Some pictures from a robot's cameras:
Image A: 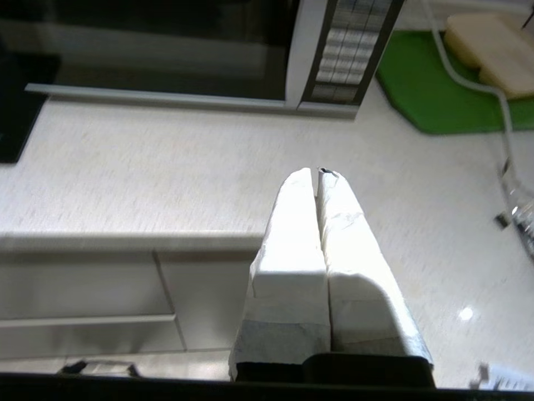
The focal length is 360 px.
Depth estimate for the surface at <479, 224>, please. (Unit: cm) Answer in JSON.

{"answer_cm": 50.1}

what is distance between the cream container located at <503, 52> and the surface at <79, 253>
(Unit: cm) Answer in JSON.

{"answer_cm": 85.3}

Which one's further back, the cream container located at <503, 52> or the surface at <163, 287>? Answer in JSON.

{"answer": "cream container located at <503, 52>"}

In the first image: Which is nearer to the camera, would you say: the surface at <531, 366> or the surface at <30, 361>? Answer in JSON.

{"answer": "surface at <531, 366>"}

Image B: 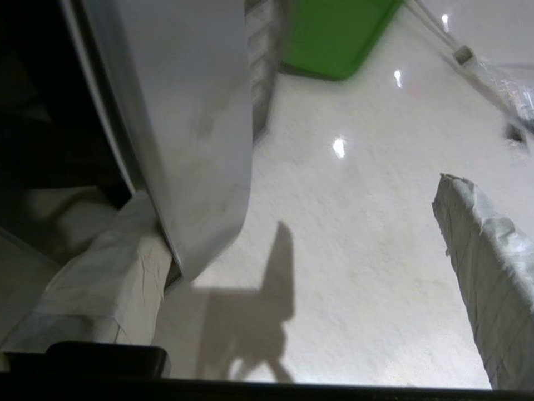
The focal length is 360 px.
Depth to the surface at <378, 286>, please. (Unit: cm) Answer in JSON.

{"answer_cm": 28.2}

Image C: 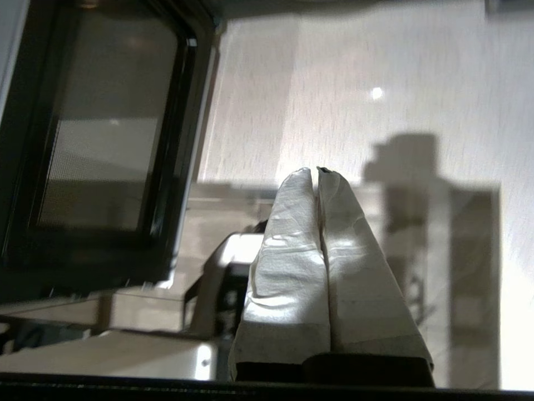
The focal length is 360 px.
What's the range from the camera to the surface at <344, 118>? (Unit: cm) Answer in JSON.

{"answer_cm": 45.6}

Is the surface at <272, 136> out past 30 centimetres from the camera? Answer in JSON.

{"answer": true}

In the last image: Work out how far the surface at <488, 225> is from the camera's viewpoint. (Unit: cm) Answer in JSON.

{"answer_cm": 39.7}

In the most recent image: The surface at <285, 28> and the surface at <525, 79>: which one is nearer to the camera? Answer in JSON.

{"answer": "surface at <525, 79>"}

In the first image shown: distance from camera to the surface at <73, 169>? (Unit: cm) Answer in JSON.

{"answer_cm": 46.5}

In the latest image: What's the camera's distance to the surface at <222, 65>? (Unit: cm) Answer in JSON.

{"answer_cm": 52.4}

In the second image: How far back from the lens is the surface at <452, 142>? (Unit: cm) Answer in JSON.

{"answer_cm": 35.3}

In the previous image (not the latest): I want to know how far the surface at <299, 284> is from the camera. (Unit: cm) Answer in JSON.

{"answer_cm": 27.1}

